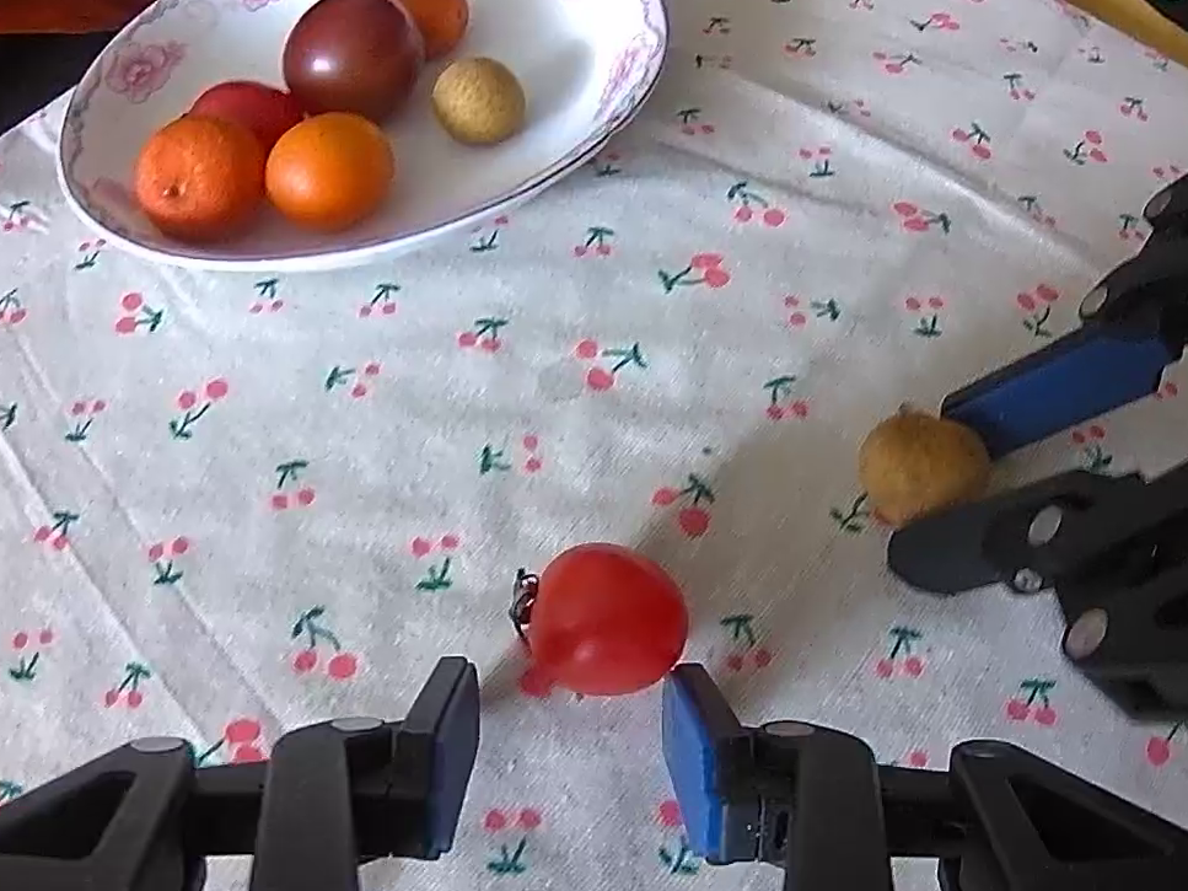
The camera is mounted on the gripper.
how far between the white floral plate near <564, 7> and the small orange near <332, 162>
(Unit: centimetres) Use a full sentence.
From the white floral plate near <564, 7> to the small orange near <332, 162> it is 10.8 centimetres.
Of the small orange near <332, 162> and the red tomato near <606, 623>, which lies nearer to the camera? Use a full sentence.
The nearer to the camera, of the small orange near <332, 162> and the red tomato near <606, 623>, is the red tomato.
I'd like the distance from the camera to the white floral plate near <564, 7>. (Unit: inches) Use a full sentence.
The white floral plate near <564, 7> has a depth from the camera of 10.6 inches.
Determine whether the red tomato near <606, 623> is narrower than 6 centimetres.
yes
